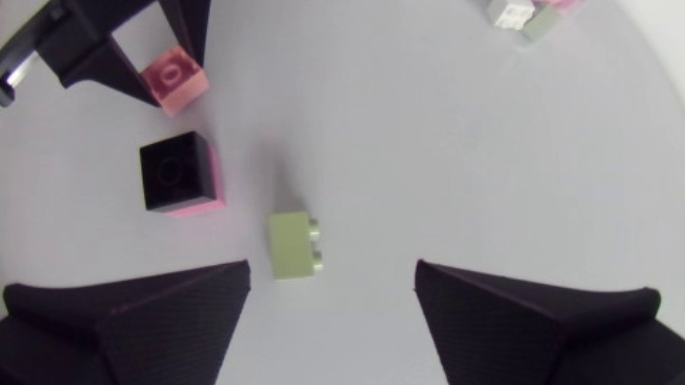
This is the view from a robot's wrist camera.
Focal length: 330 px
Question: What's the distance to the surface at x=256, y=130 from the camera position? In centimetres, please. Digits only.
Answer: 19.2

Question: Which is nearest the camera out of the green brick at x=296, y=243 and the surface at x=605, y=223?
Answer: green brick at x=296, y=243

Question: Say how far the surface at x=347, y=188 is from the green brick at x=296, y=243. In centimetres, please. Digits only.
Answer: 5.4

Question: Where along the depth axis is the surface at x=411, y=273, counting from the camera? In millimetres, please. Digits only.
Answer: 183

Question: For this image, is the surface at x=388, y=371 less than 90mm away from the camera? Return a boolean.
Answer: False

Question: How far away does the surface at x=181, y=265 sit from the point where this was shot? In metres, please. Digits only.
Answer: 0.168

